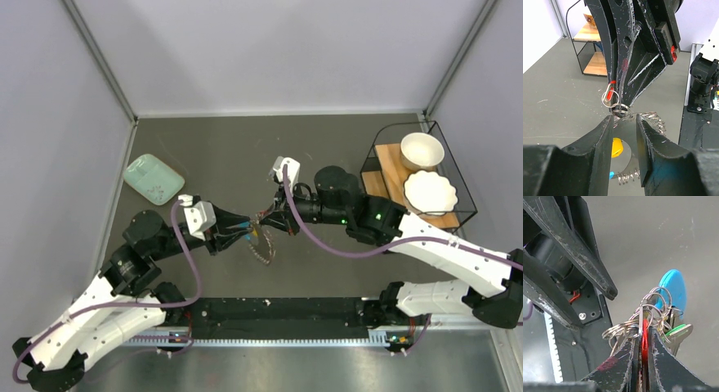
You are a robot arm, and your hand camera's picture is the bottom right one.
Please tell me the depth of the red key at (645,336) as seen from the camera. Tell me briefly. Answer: From the viewpoint of this photo, the red key at (645,336) is 12.7 cm away.
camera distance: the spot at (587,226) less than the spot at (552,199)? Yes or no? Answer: no
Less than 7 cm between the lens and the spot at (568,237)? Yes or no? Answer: no
